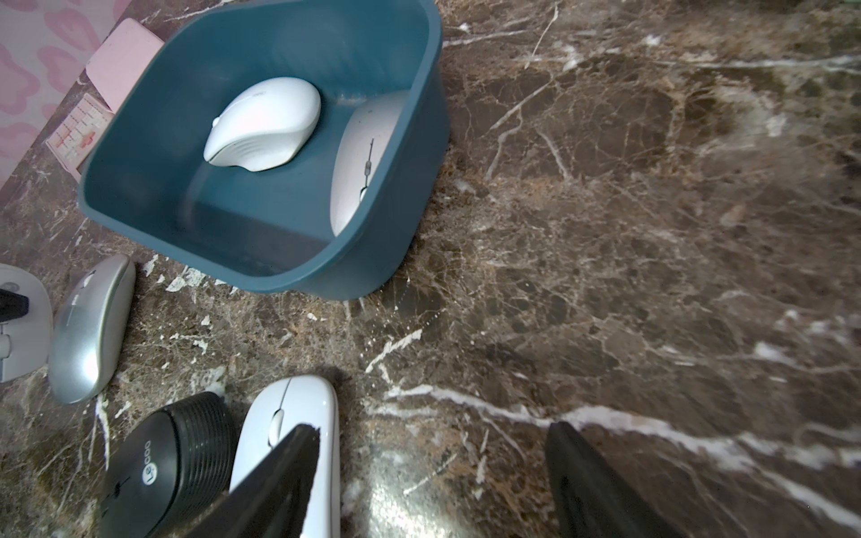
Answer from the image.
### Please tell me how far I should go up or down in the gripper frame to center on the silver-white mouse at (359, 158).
63 mm up

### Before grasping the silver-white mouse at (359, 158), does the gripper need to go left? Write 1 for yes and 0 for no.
1

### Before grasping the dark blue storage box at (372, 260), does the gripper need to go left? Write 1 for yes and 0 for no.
1

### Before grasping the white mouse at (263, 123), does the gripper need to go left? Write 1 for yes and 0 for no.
1

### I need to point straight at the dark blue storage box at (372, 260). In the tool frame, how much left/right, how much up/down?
28 mm left, 26 mm up

